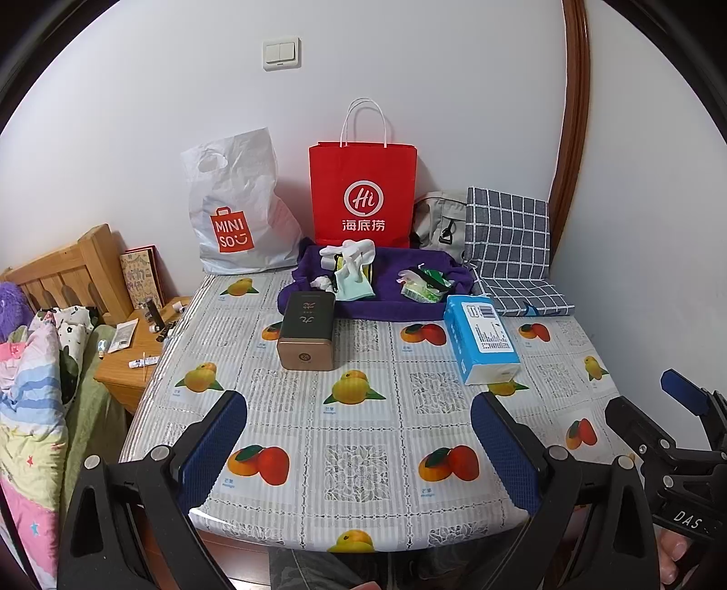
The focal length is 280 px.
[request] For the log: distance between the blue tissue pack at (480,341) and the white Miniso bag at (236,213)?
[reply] 496 mm
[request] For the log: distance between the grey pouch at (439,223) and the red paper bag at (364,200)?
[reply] 194 mm
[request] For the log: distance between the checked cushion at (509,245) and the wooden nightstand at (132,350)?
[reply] 1081 mm
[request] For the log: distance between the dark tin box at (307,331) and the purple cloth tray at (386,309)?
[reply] 163 mm
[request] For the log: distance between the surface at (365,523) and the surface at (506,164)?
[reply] 863 mm
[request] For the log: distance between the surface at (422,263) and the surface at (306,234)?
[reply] 316 mm
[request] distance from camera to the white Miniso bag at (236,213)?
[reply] 487 mm
